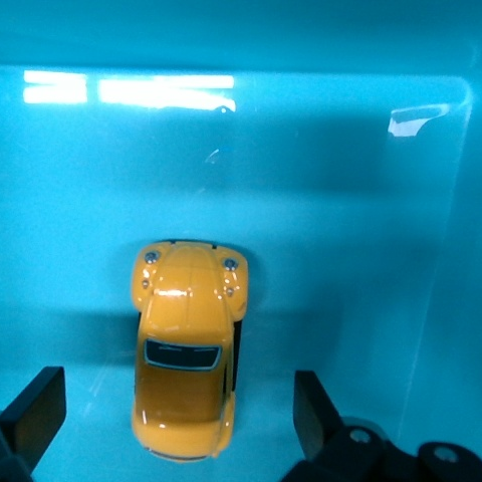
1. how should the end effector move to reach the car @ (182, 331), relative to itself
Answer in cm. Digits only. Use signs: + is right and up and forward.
[+0, +3, -1]
